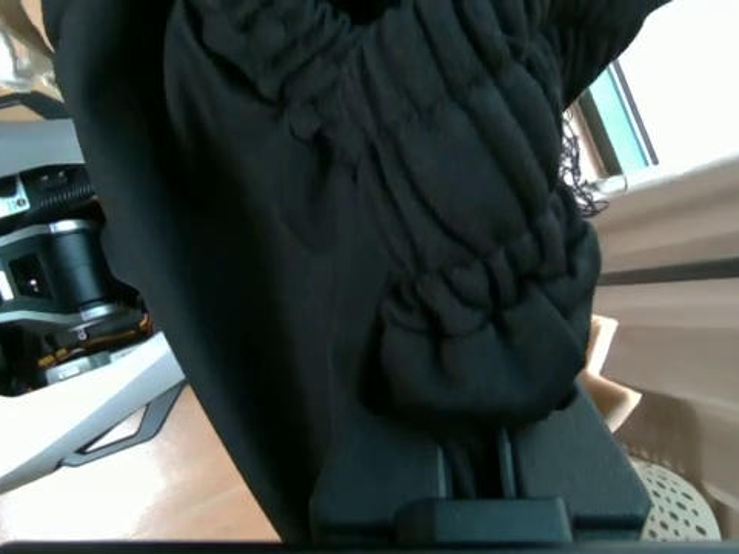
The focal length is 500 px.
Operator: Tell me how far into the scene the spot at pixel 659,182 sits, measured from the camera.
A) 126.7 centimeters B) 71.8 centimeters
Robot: B
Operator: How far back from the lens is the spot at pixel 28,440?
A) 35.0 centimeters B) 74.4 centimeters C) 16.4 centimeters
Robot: B
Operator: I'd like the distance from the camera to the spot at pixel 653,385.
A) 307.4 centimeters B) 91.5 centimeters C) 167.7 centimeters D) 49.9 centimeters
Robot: B
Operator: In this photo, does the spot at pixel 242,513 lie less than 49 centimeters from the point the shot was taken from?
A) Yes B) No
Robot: B
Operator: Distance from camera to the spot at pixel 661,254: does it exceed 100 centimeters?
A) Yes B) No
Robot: B
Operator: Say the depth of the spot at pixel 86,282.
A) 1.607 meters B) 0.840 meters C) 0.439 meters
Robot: B
